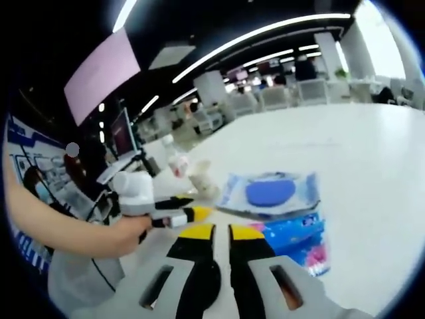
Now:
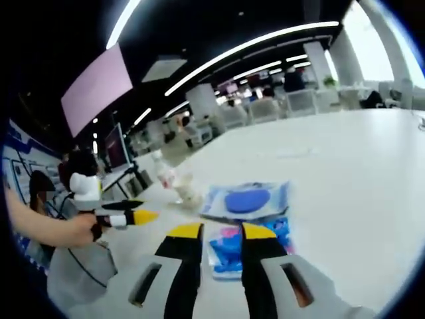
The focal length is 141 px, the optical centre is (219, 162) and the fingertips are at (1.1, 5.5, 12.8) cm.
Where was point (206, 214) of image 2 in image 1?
[224, 208]
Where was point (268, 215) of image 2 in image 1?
[296, 210]
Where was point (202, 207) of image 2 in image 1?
[220, 198]
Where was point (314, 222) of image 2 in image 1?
[345, 219]
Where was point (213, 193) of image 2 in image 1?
[232, 183]
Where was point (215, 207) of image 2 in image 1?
[234, 198]
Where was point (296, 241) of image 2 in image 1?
[331, 240]
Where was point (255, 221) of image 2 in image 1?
[281, 217]
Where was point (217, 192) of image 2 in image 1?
[236, 181]
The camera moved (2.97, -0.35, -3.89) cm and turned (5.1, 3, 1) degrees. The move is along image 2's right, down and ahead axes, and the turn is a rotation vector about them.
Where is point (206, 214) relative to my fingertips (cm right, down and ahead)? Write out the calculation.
Same point in image 1: (224, 208)
Lens distortion: too large to triangulate
Depth by eye ≈ 31.5 cm
Right of the camera ≈ -3.1 cm
Down from the camera ≈ 12.4 cm
From the fingertips = (right, down, depth) - fingertips = (-3.1, 12.4, 31.5) - (1.1, 5.5, 12.8) = (-4.2, 6.9, 18.7) cm
Between the fingers? no
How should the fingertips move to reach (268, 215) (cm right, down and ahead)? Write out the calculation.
Same point in image 1: (296, 210)
Lens distortion: too large to triangulate
Depth by eye ≈ 23.5 cm
Right of the camera ≈ 9.1 cm
Down from the camera ≈ 9.8 cm
From the fingertips = (right, down, depth) - fingertips = (9.1, 9.8, 23.5) - (1.1, 5.5, 12.8) = (8.0, 4.3, 10.7) cm
Between the fingers? no
